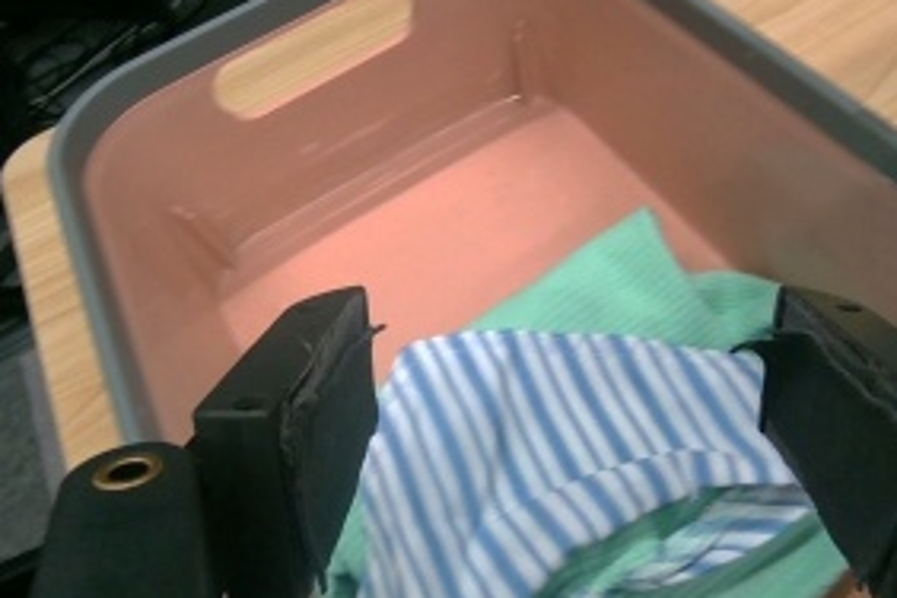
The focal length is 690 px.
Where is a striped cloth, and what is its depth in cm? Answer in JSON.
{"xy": [551, 434], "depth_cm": 21.2}
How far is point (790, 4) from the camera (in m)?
0.329
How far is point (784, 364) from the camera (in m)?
0.101
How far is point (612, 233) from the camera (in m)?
0.241
